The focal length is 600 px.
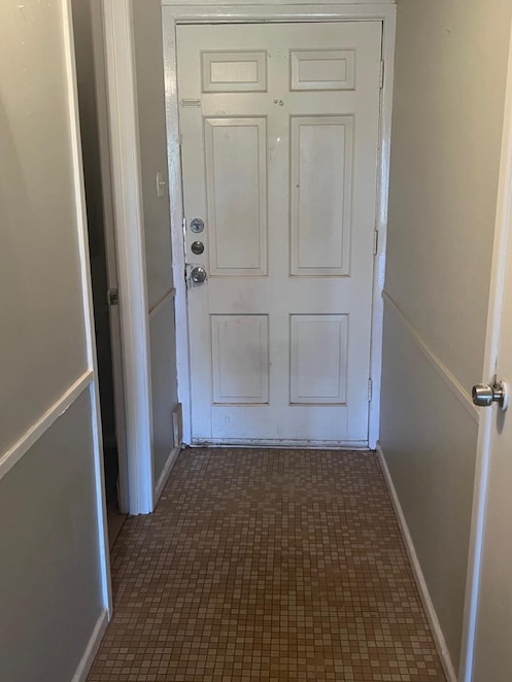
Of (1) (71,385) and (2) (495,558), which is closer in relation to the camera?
(2) (495,558)

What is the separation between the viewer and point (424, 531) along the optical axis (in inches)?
77.4

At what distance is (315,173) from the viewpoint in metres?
2.74

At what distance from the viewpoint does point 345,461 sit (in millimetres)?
2947

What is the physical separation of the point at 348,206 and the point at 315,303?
0.48 metres

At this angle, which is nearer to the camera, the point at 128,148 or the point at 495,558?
the point at 495,558

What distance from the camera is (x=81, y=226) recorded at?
5.23 ft

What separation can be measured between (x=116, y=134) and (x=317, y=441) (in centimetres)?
176

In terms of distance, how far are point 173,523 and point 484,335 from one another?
1.57m

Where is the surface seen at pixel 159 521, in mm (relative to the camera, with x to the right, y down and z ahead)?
(-394, 736, 2450)

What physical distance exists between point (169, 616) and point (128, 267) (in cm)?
123

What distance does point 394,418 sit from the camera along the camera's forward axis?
2583 mm

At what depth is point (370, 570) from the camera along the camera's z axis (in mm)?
2122

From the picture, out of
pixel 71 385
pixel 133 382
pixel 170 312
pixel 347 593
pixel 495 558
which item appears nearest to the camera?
pixel 495 558

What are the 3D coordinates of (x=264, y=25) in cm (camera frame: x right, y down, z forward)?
(4, -137, 259)

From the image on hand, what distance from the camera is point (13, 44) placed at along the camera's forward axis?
3.96 feet

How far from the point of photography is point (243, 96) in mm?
2669

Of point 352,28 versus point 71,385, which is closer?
point 71,385

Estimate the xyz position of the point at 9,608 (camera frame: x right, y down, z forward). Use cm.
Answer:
(-50, 54, 123)

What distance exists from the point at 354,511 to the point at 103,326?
4.92ft

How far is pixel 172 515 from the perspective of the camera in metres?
2.49

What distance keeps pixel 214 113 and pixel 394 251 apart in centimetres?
102

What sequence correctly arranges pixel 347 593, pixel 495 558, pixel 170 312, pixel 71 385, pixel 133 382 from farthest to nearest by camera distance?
pixel 170 312 → pixel 133 382 → pixel 347 593 → pixel 71 385 → pixel 495 558
